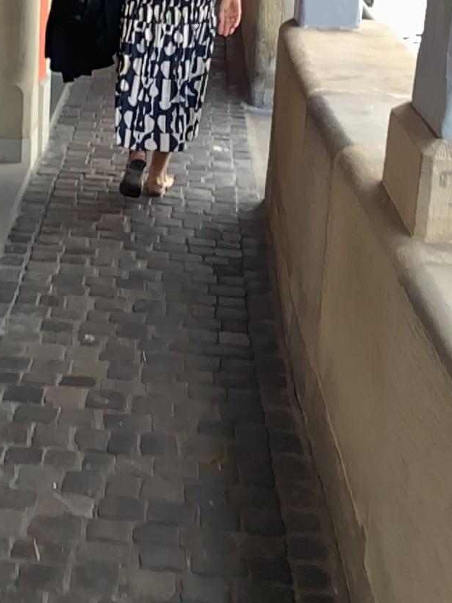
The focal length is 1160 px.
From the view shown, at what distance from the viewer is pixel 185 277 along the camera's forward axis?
3834mm

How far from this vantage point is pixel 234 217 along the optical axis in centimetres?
444

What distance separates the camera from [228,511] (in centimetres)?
261

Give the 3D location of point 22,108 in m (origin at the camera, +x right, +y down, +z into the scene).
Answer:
(-0.71, -0.67, 4.00)

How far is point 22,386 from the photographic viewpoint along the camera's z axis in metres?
3.04

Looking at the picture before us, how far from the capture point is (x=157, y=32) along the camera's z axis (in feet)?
13.8

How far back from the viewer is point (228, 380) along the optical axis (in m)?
3.18

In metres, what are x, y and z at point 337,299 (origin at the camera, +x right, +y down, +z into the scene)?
(0.25, -0.01, 2.67)

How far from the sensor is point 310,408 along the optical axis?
3.02m

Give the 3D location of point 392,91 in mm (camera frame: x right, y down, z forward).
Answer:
(450, -566, 3149)

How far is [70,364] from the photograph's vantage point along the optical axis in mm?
3173

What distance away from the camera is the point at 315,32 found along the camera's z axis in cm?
385
